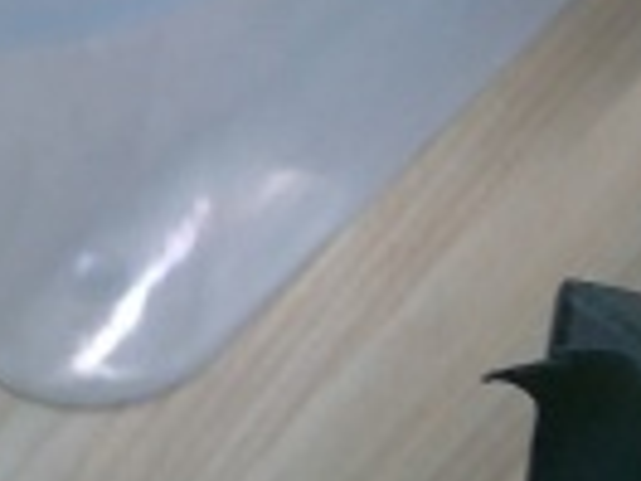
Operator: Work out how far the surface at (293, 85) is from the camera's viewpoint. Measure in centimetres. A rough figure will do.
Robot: Roughly 23 centimetres.
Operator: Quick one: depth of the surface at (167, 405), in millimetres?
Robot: Maybe 183 millimetres.
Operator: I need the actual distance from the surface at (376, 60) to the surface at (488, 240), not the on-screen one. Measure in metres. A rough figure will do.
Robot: Best guess: 0.05 metres.
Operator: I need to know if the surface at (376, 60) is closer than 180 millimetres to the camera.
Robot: no
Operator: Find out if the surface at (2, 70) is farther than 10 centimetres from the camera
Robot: yes
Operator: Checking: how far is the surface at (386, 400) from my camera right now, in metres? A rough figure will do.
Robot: Approximately 0.19 metres.
